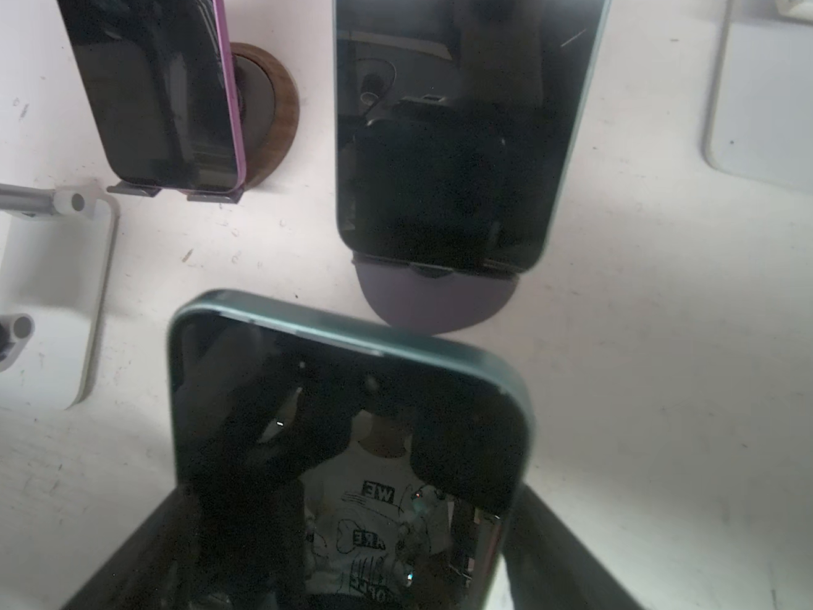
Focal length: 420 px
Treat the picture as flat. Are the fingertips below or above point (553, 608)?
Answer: Above.
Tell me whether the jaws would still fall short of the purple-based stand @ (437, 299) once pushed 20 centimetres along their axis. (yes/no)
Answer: No.
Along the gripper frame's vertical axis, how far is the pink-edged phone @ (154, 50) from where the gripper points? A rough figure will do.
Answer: 9 centimetres up.
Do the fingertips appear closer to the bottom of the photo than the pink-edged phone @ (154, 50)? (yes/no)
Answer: Yes.
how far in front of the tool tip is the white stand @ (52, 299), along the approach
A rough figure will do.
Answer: 14 centimetres.
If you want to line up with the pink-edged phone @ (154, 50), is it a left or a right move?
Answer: Left.
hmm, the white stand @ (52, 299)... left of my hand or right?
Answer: Left.
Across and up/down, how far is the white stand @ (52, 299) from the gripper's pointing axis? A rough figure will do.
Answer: 17 centimetres left / 3 centimetres down.
